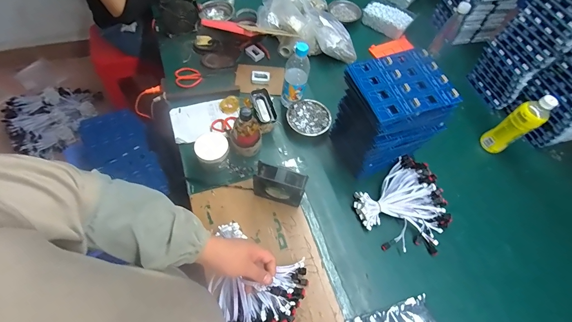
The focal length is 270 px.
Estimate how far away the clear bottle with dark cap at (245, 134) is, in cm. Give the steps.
Opposite edges: (245, 106), (245, 156)
Actual size ~ 12.8 cm
Size in the image = 156 - 106 = 50 px
Distance = focal length * actual size / size in the image = 270 * 12.8 / 50 = 69.1 cm
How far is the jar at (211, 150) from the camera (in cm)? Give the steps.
Opposite edges: (193, 148), (229, 148)
Actual size ~ 9.3 cm
Size in the image = 229 - 193 = 36 px
Distance = focal length * actual size / size in the image = 270 * 9.3 / 36 = 69.8 cm
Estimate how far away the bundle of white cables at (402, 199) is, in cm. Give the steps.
Opposite edges: (381, 185), (436, 253)
Actual size ~ 22.5 cm
Size in the image = sqrt((436 - 381)**2 + (253 - 185)**2) = 87 px
Distance = focal length * actual size / size in the image = 270 * 22.5 / 87 = 69.8 cm
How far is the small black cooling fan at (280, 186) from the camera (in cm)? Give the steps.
Opposite edges: (252, 176), (304, 192)
Actual size ~ 13.0 cm
Size in the image = sqrt((304 - 252)**2 + (192 - 176)**2) = 54 px
Distance = focal length * actual size / size in the image = 270 * 13.0 / 54 = 65.0 cm
